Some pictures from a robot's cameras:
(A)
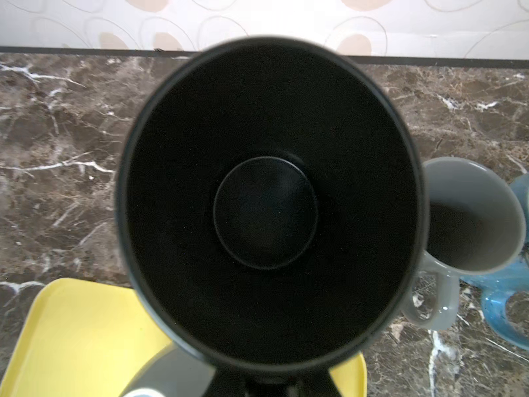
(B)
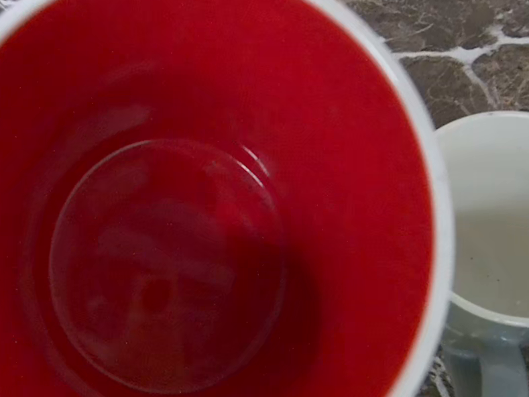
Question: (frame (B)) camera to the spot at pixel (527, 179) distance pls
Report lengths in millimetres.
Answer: 208 millimeters.

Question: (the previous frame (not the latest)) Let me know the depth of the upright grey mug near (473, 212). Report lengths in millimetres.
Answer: 177 millimeters.

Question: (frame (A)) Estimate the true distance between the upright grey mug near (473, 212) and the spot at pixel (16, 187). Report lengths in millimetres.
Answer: 571 millimeters.

